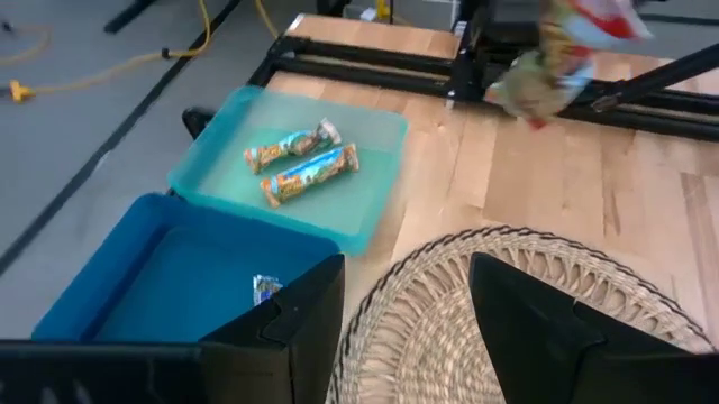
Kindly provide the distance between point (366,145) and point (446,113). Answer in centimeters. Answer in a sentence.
Point (446,113) lies at a distance from point (366,145) of about 13.9 cm.
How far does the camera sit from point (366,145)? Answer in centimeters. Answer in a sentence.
From the lens, point (366,145) is about 52.8 cm away.
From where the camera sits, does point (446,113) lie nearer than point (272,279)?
no
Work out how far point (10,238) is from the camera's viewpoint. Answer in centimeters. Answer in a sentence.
Seen from the camera, point (10,238) lies at a depth of 156.8 cm.
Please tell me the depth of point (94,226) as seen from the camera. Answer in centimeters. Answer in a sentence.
The range from the camera to point (94,226) is 157.9 cm.
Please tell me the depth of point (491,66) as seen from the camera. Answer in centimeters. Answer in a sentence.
The scene depth at point (491,66) is 51.8 cm.
